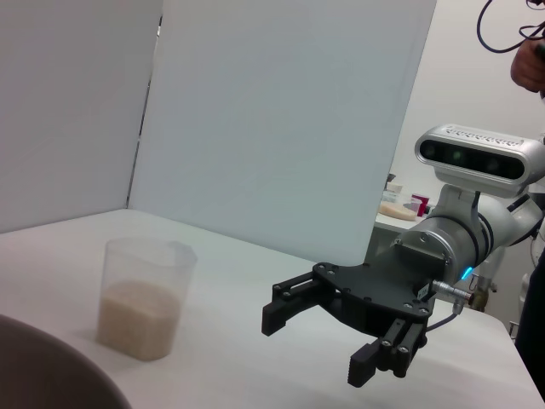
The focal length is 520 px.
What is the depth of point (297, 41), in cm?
77.3
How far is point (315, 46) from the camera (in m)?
0.77
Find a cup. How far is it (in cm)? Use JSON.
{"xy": [142, 296], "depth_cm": 37.4}
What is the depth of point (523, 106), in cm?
227.5
